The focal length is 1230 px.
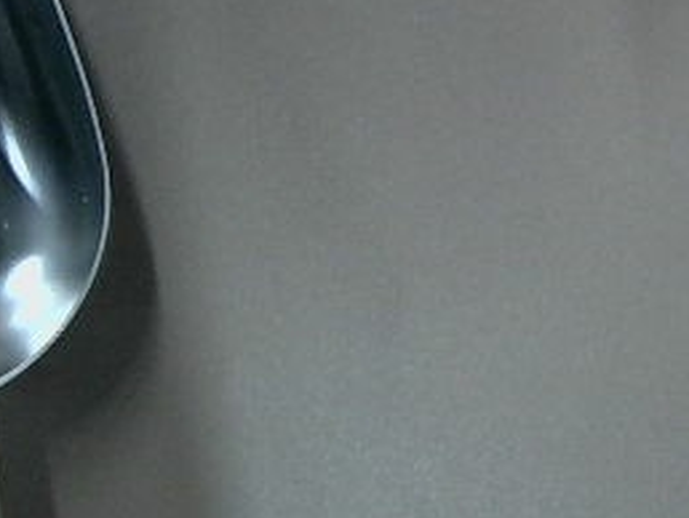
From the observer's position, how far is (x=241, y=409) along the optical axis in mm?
354

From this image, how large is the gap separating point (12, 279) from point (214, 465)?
0.081 m

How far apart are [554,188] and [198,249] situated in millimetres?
99

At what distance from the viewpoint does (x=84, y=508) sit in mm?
361

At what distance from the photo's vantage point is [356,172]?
341mm

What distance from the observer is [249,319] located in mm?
349

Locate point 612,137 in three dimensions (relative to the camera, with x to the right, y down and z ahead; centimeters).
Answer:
(7.4, -3.3, 33.7)

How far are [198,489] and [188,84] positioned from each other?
0.113m

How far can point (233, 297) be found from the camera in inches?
13.71

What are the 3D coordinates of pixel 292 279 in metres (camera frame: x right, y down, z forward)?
(-0.014, 0.005, 0.347)

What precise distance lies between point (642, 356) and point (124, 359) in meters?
0.144

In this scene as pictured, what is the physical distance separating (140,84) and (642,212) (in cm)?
14.3

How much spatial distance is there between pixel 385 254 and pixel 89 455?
9.9 cm

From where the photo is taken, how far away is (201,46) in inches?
13.22

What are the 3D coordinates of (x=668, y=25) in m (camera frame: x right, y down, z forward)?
(0.089, -0.064, 0.330)

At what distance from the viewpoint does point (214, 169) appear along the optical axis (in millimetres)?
342

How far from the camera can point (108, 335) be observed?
35.1 cm

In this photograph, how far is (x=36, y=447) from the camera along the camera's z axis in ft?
1.173

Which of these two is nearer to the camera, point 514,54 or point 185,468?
point 514,54
